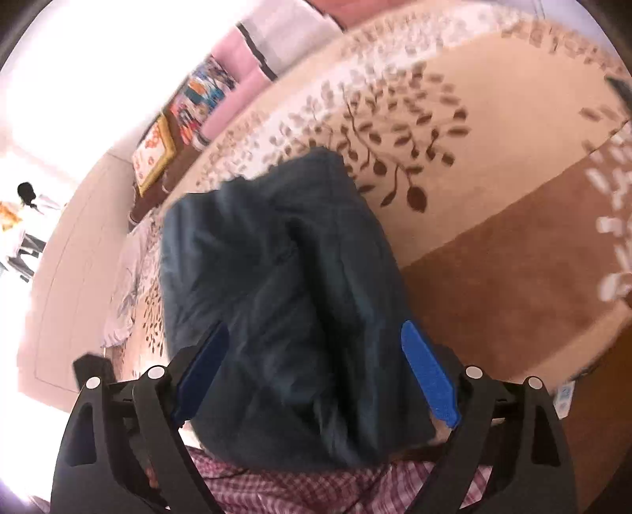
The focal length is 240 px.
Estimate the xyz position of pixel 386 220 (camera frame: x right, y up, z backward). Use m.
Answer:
(0.074, 0.040, -0.240)

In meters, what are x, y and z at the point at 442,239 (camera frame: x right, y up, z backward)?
(0.115, 0.018, -0.195)

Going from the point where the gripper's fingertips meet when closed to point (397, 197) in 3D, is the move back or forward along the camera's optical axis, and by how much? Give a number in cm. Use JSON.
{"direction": "forward", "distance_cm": 11.1}

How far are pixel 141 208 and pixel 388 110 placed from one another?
130.5cm

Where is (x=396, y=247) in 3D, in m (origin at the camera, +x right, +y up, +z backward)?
(0.079, 0.011, -0.222)

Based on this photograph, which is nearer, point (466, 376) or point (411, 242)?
point (466, 376)

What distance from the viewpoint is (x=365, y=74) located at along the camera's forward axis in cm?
37.5

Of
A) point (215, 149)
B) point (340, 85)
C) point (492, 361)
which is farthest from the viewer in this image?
point (215, 149)

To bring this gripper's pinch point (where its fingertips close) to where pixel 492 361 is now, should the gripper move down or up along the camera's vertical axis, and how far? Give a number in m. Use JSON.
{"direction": "down", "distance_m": 0.042}

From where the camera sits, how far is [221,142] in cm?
74.7

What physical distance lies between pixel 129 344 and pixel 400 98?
1.07 metres

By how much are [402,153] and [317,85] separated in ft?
1.24

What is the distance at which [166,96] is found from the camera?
1.06 meters

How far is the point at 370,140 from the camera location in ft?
0.97

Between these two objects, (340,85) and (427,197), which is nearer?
(427,197)

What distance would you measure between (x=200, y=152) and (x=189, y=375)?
1053 millimetres

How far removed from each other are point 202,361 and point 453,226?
21.2 centimetres

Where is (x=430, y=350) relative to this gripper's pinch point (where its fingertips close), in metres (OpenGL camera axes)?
(0.044, 0.002, 0.048)

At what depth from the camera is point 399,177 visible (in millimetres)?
246

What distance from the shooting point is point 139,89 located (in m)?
0.95

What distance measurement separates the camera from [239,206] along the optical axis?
200 millimetres

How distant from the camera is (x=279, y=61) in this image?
680 millimetres

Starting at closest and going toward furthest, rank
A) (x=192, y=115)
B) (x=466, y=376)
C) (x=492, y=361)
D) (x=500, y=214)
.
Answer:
1. (x=466, y=376)
2. (x=492, y=361)
3. (x=500, y=214)
4. (x=192, y=115)

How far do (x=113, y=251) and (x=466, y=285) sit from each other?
1588 mm

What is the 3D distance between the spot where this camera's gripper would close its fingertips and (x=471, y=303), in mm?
131

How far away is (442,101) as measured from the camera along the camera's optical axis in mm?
241

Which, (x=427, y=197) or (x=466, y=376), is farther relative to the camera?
(x=427, y=197)
